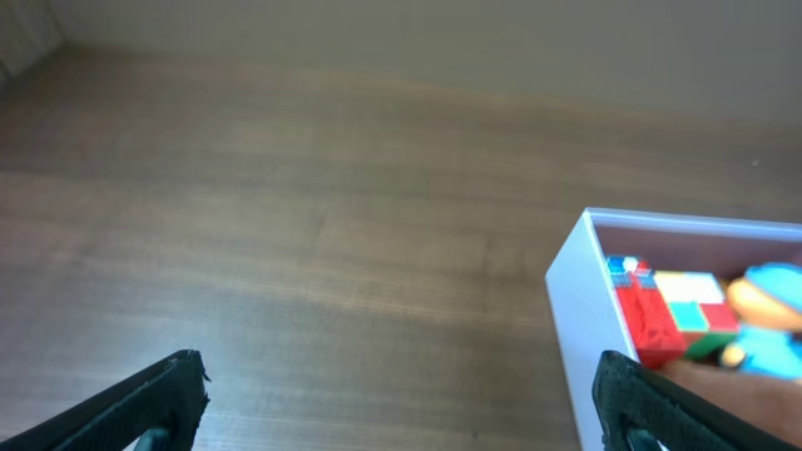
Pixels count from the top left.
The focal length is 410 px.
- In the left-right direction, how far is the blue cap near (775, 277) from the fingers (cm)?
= right by 27.8
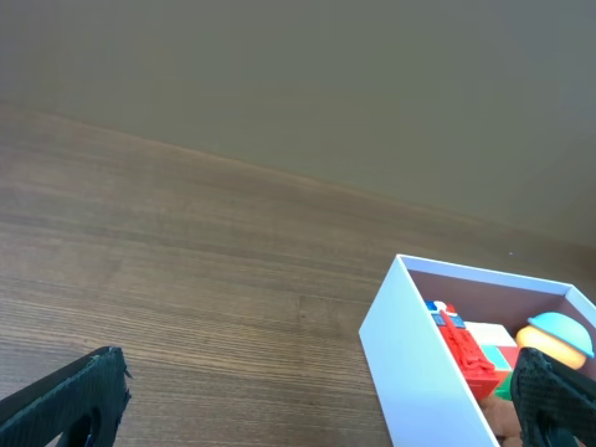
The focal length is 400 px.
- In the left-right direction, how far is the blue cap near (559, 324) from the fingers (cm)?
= right by 20.0
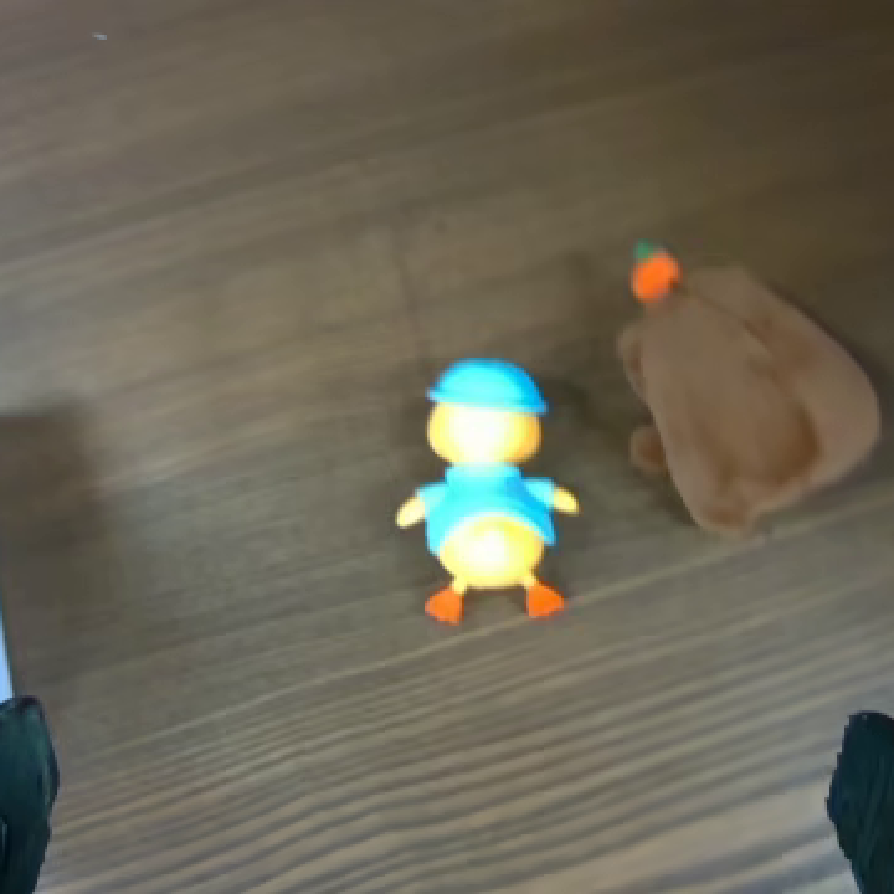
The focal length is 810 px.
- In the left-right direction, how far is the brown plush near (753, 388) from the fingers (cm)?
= right by 11.5
